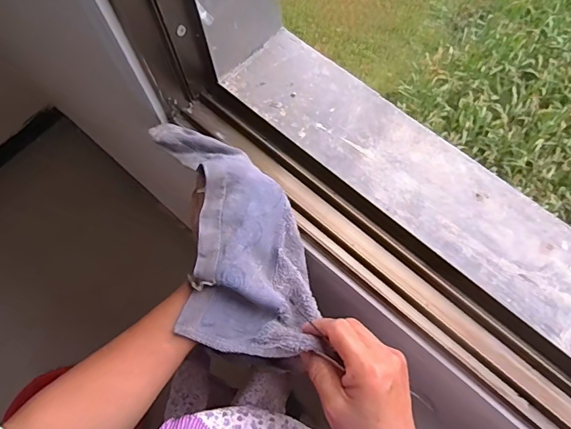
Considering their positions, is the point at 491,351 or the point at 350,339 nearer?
the point at 350,339

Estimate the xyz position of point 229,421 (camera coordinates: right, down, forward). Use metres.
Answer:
(-0.047, 0.176, 0.370)

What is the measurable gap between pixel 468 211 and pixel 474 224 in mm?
16

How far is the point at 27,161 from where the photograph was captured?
5.455ft

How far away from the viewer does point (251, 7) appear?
1.646 ft

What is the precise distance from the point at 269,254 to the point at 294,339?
0.09 meters

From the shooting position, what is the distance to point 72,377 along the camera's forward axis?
378mm

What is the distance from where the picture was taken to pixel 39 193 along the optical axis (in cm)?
179.6

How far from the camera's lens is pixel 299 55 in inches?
22.16

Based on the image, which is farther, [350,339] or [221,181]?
[221,181]

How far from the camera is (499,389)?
1.287ft

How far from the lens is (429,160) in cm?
50.4

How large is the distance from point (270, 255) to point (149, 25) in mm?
232

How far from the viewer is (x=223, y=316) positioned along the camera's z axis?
0.41 meters

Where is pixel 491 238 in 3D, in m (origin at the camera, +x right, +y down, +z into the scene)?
(0.223, 0.026, 0.467)

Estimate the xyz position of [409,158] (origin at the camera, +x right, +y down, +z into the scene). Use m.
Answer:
(0.145, -0.065, 0.507)

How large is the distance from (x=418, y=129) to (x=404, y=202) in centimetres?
10.1

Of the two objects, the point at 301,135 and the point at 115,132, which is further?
the point at 115,132

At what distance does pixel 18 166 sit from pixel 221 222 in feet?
5.13

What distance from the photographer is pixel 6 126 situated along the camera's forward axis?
1.50m

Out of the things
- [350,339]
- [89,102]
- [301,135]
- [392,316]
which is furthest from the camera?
[89,102]

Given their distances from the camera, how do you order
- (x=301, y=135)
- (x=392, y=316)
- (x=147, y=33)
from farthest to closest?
(x=301, y=135) → (x=392, y=316) → (x=147, y=33)

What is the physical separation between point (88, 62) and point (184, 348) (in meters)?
1.50
